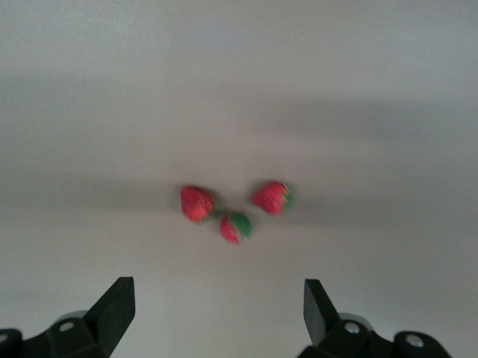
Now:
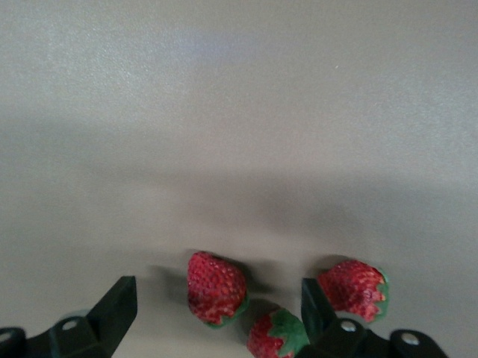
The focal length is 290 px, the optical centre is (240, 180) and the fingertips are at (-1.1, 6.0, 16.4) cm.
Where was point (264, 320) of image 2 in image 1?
[225, 219]
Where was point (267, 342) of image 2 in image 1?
[227, 230]
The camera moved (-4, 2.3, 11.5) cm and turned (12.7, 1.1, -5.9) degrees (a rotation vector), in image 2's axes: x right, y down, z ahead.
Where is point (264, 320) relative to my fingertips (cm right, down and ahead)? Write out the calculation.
Match in image 1: (225, 219)
Lens distortion: small
With the camera's turn undone = (225, 219) rotated by (-12.7, -1.1, 5.9) degrees = (211, 285)
Parallax in x = 211 - 264 = -53 px
Pixels from centre = 211 - 240 = -29 px
Depth = (focal length * move right - pixels from centre * move ahead) / parallax = (290 * (-4) - (-29) * 11.5) / (-53) = (-1160 - (-333.5)) / (-53) = -826.5 / (-53) = 15.6 cm
Right of the camera = (x - centre x) * depth / focal length = (264 - 240) * 15.6 / 290 = 1.3 cm
Down from the camera = (y - centre y) * depth / focal length = (320 - 180) * 15.6 / 290 = 7.5 cm
From the fingertips = (right, down, depth) - fingertips = (1.3, 7.5, 15.6) - (-1.1, 6.0, 16.4) = (2.4, 1.5, -0.8) cm
If I closed now, would that point be between the fingertips? maybe
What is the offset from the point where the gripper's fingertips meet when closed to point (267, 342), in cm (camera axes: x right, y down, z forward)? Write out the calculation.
Match in image 1: (227, 230)
Lens distortion: small
With the camera's turn undone = (227, 230) rotated by (-12.7, -1.1, 5.9) degrees = (211, 298)
Parallax in x = 211 - 267 = -56 px
Pixels from centre = 211 - 240 = -29 px
Depth = (focal length * move right - pixels from centre * move ahead) / parallax = (290 * (-4) - (-29) * 11.5) / (-56) = (-1160 - (-333.5)) / (-56) = -826.5 / (-56) = 14.8 cm
Right of the camera ≈ 1.3 cm
Down from the camera ≈ 8.4 cm
From the fingertips = (right, down, depth) - fingertips = (1.3, 8.4, 14.8) - (-1.1, 6.0, 16.4) = (2.4, 2.4, -1.6) cm
If I closed now, would that point be between the fingertips? no
